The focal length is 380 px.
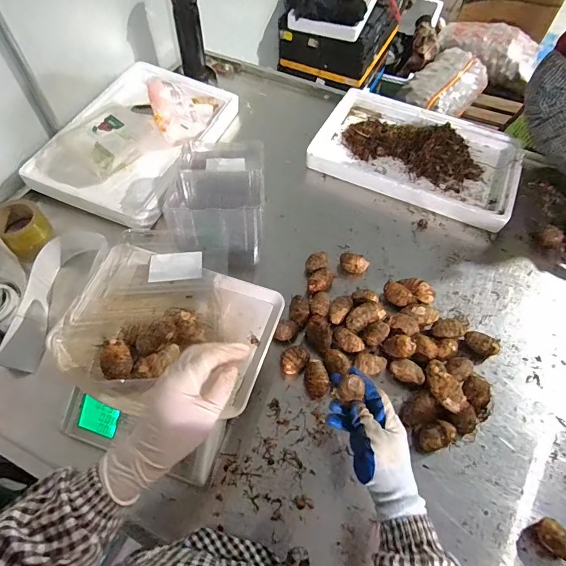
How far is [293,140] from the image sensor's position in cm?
96.1

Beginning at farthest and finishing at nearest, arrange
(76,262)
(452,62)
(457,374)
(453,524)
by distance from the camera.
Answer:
(452,62) → (76,262) → (457,374) → (453,524)

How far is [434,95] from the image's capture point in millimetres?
1922

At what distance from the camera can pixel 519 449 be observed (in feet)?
1.987

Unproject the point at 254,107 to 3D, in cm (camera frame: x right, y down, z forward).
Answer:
(-7.9, -48.5, 103.6)

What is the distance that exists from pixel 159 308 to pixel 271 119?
0.661m

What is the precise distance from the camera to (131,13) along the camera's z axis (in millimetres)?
945

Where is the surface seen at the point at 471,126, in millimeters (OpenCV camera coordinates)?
(490, -407, 977)

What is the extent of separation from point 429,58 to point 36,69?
2.214 metres

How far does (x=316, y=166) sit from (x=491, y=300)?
0.477m

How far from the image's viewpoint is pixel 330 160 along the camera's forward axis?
0.860 metres

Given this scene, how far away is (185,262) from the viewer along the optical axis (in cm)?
58.9

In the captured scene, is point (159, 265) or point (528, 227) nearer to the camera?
point (159, 265)

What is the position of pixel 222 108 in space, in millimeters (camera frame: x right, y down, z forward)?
(-157, -453, 972)

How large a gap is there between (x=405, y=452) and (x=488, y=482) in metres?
0.235

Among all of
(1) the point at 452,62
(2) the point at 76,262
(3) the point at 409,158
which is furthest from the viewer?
(1) the point at 452,62

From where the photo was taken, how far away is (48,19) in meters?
0.784

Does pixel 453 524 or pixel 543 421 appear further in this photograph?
pixel 543 421

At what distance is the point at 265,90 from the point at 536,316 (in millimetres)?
905

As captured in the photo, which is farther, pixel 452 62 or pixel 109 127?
pixel 452 62

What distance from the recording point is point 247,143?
2.645 feet

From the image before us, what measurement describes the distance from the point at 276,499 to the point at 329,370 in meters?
0.206

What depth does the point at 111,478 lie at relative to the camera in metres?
0.320
